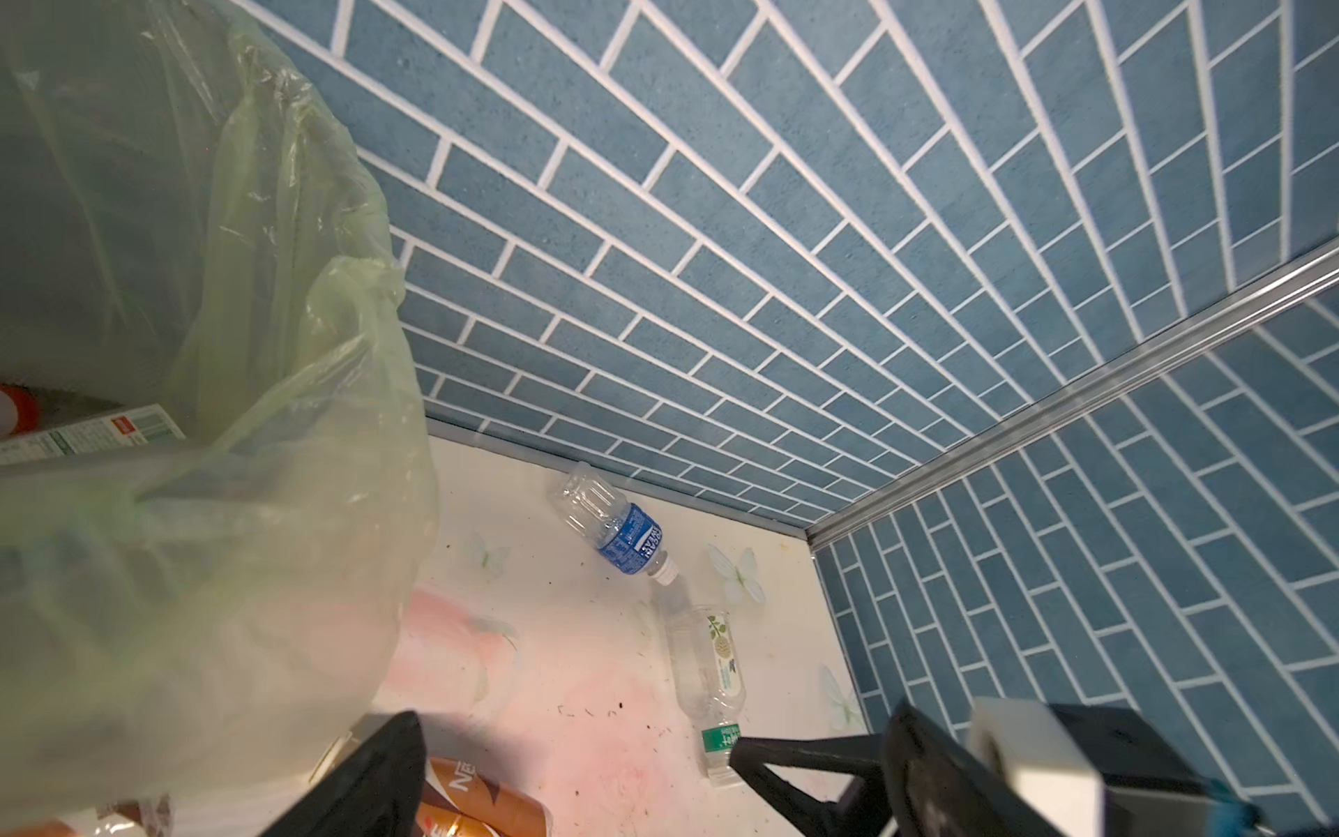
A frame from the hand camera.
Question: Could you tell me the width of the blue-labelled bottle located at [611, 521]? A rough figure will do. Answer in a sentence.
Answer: The span of the blue-labelled bottle located at [611, 521] from edge to edge is 6 cm.

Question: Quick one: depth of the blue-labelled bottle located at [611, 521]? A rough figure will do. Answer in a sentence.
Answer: The blue-labelled bottle located at [611, 521] appears at a camera distance of 51 cm.

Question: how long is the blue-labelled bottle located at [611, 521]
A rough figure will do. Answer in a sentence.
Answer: The longest side of the blue-labelled bottle located at [611, 521] is approximately 17 cm.

